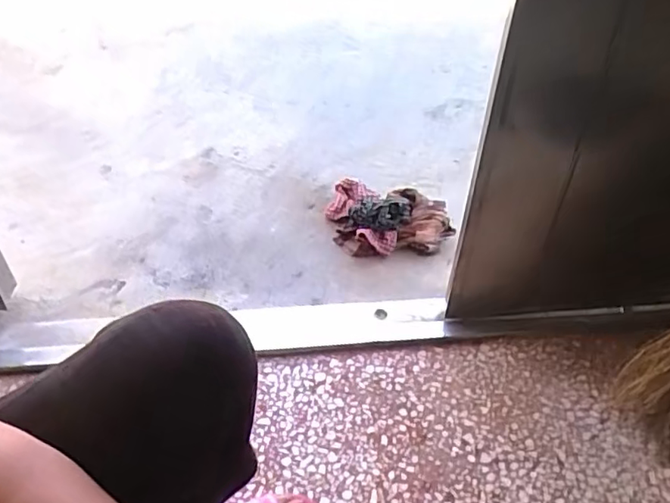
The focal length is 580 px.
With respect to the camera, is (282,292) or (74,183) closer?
(282,292)

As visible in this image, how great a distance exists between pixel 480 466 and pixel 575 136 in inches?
25.75

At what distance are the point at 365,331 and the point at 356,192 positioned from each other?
364 mm

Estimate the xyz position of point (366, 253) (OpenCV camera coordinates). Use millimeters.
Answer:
(65, 4, 1216)

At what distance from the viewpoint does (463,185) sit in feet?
4.602

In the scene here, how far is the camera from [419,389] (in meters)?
0.950

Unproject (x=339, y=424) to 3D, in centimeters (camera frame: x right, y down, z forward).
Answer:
(0.7, 26.8, 89.5)

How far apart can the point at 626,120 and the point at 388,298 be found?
21.91 inches

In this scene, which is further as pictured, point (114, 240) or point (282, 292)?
point (114, 240)

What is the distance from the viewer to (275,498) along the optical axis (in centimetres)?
76.7

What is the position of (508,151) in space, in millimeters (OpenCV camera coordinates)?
(301, -175, 1020)

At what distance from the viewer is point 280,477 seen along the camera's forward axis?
0.828m

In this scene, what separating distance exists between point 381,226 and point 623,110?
1.650ft

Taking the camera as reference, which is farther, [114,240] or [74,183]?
[74,183]

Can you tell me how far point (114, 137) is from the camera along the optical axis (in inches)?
60.79

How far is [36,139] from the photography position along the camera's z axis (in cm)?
149.8

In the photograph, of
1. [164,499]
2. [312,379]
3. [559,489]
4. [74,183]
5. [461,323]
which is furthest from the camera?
[74,183]

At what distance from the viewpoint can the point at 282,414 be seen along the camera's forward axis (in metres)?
0.904

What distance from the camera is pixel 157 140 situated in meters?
1.518

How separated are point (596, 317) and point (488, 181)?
340 millimetres

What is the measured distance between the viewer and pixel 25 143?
58.19 inches

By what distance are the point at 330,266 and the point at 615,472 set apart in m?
0.602

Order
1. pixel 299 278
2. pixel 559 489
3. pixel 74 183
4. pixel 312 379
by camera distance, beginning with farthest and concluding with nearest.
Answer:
pixel 74 183
pixel 299 278
pixel 312 379
pixel 559 489
